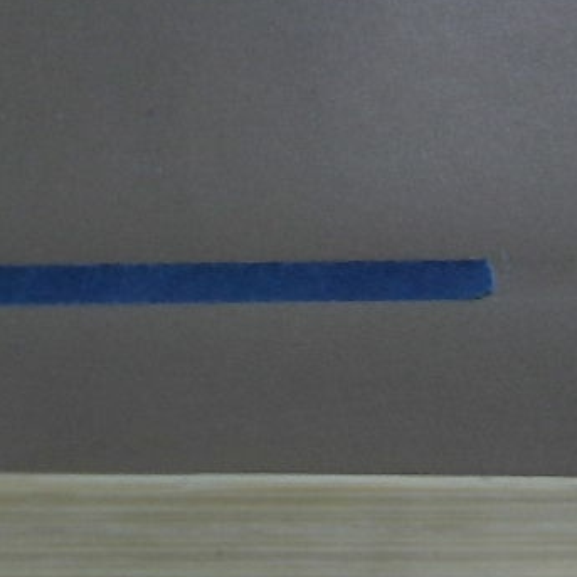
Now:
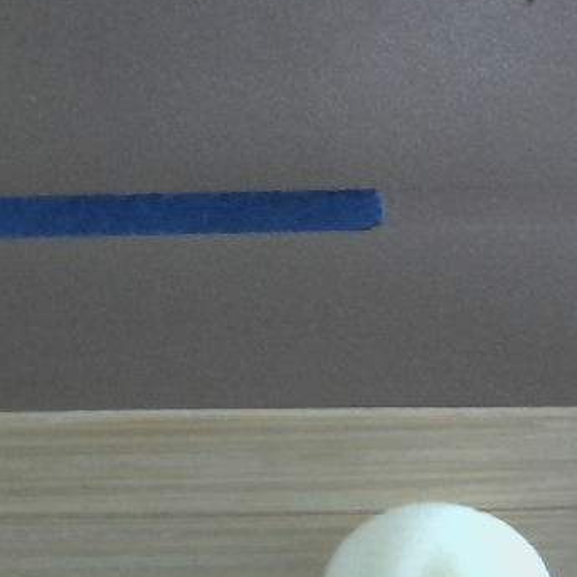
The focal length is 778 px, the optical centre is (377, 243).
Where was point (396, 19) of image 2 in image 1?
[504, 94]
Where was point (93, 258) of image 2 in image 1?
[216, 324]
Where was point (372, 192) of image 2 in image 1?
[482, 262]
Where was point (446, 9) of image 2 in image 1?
[553, 84]
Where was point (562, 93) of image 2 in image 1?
out of view
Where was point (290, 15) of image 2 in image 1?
[402, 90]
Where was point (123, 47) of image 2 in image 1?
[243, 121]
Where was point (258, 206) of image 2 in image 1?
[372, 275]
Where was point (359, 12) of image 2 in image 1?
[468, 87]
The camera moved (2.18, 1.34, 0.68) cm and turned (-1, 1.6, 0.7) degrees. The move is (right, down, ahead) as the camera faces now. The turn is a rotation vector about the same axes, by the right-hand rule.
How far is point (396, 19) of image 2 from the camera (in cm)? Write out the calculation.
Same point in image 1: (504, 94)
Lens distortion: small
With the camera's turn undone = (504, 94) rotated by (1, -1.6, -0.7) degrees = (480, 79)
Disparity in x = 480 - 396 = 84 px
Pixels from centre = 480 - 377 = 103 px
Depth = (focal length * move right - pixels from centre * move ahead) / disparity = (778 * 2.18 - 103 * 0.68) / 84 = (1696.04 - 70.04) / 84 = 1626 / 84 = 19.4 cm
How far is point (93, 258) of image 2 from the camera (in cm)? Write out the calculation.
Same point in image 1: (216, 324)
Lens distortion: small
With the camera's turn undone = (216, 324) rotated by (1, -1.6, -0.7) degrees = (194, 313)
Disparity in x = 194 - 93 = 101 px
Pixels from centre = 194 - 377 = -183 px
Depth = (focal length * move right - pixels from centre * move ahead) / disparity = (778 * 2.18 - (-183) * 0.68) / 101 = (1696.04 - (-124.44)) / 101 = 1820.48 / 101 = 18.0 cm
